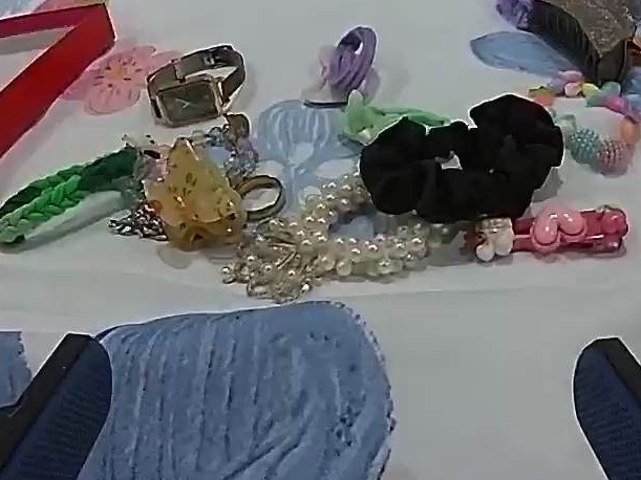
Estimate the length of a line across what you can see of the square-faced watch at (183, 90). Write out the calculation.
Physical size: about 5.4 cm
Edges: (149, 100), (245, 74)
Size in pixels = sqrt((245 - 149)^2 + (100 - 74)^2) = 99 px
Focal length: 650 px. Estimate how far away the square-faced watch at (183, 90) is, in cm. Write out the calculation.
Distance = focal length * physical size / size in pixels = 650 * 5.4 / 99 = 35.5 cm
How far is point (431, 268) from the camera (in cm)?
23.1
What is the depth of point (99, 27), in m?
0.412
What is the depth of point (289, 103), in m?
0.331
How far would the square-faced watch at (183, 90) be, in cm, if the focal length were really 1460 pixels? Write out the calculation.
Distance = focal length * physical size / size in pixels = 1460 * 5.4 / 99 = 79.6 cm
